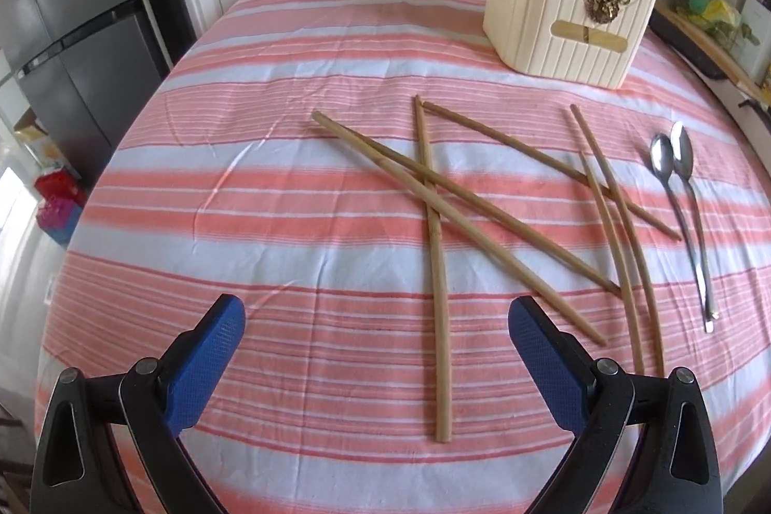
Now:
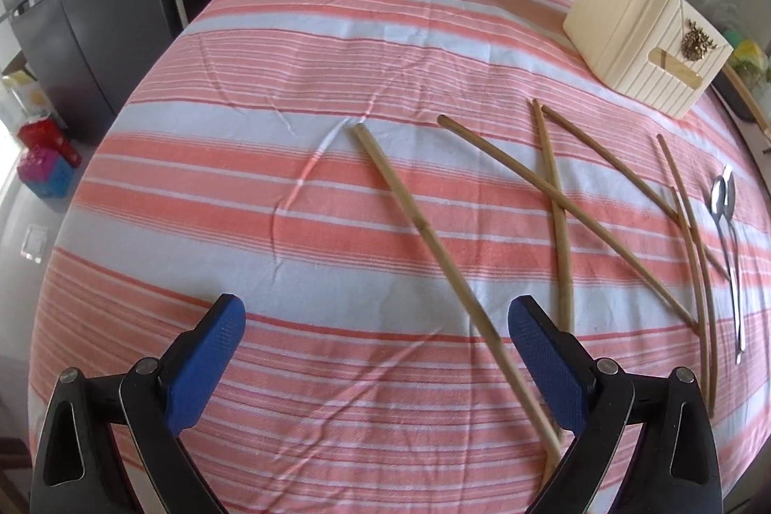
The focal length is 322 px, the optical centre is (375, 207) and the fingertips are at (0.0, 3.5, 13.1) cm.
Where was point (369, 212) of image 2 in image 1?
[255, 205]
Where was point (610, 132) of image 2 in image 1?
[505, 112]
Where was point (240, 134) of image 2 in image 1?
[183, 163]
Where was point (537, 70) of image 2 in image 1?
[432, 73]
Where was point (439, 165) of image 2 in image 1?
[312, 166]
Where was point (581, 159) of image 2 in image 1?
[459, 142]
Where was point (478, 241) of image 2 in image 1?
[333, 217]
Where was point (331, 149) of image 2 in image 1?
[238, 165]
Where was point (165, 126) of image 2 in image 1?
[138, 164]
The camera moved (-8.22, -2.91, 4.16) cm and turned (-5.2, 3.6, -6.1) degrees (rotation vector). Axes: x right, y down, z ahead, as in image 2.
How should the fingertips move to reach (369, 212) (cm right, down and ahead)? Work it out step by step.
Match in image 1: (255, 205)
Lens distortion: small
With the camera's turn undone = (255, 205) rotated by (5.2, -3.6, 6.1) degrees = (233, 161)
Disparity in x = 233 - 369 = -136 px
Pixels from centre = 233 - 375 = -142 px
Depth = (focal length × move right - pixels from centre × move ahead) / disparity = (322 × (-8.22) - (-142) × 4.16) / (-136) = (-2646.84 - (-590.72)) / (-136) = -2056.12 / (-136) = 15.1 cm
Right of the camera = (x - centre x) × depth / focal length = (369 - 375) × 15.1 / 322 = -0.3 cm
Down from the camera = (y - centre y) × depth / focal length = (212 - 207) × 15.1 / 322 = 0.2 cm
Offset = (right, down, depth) - fingertips = (-0.3, 0.2, 15.1) - (0.0, 3.5, 13.1) = (-0.3, -3.3, 2.0) cm
Between the fingers? no
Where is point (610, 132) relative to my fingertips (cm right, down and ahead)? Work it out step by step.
Match in image 1: (505, 112)
Lens distortion: too large to triangulate
Depth ≈ 19.5 cm
Right of the camera ≈ 18.2 cm
Down from the camera ≈ -5.8 cm
Offset = (right, down, depth) - fingertips = (18.2, -5.8, 19.5) - (0.0, 3.5, 13.1) = (18.2, -9.3, 6.4) cm
Between the fingers? no
